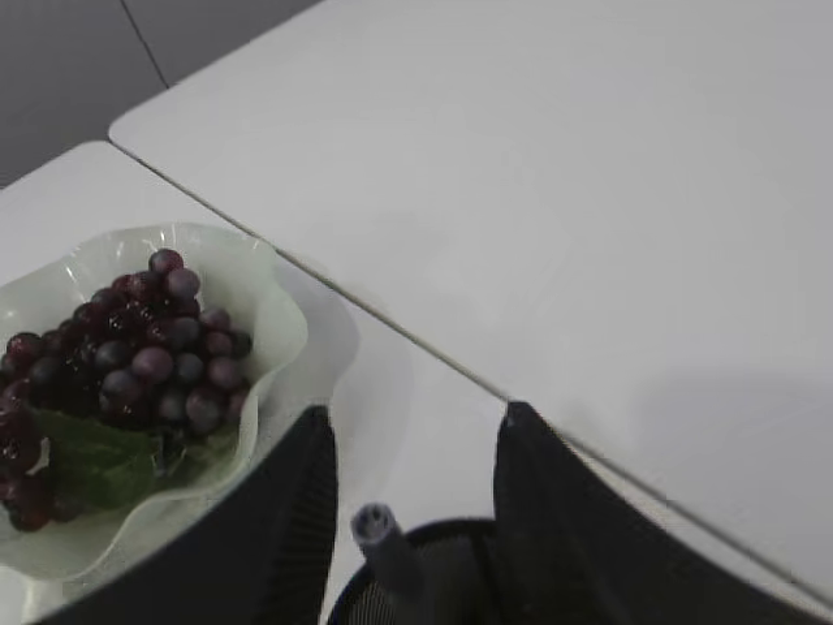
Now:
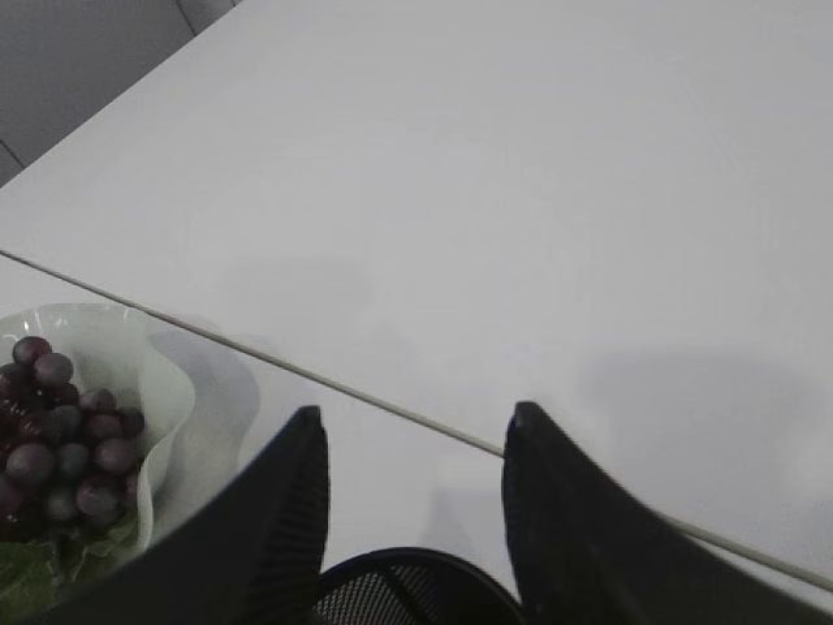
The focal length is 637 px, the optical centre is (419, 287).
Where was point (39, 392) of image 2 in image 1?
[166, 301]
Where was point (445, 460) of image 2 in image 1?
hidden
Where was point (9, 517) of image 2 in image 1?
[125, 408]
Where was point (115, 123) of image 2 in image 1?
[260, 57]
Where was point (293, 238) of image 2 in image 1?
[412, 200]
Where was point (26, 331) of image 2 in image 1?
[162, 242]
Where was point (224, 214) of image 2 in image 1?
[350, 164]
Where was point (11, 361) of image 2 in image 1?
[146, 268]
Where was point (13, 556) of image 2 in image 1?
[124, 443]
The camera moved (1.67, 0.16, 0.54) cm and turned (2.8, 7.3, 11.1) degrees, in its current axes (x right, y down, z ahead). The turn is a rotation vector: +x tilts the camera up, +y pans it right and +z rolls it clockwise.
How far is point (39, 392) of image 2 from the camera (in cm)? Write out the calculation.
In image 1: (166, 301)
Lens distortion: small
Without the rotation = (166, 301) rotated by (-2.8, -7.3, -11.1) degrees = (77, 394)
Shift in x = 77 - 39 = 38 px
Pixels from centre = 77 - 419 = -342 px
Depth = (focal length * move right - pixels from centre * move ahead) / shift = (637 * 1.67 - (-342) * 0.54) / 38 = (1063.79 - (-184.68)) / 38 = 1248.47 / 38 = 32.9 cm
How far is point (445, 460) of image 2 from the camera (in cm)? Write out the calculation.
In image 1: hidden, so can't triangulate
Depth: about 30.5 cm
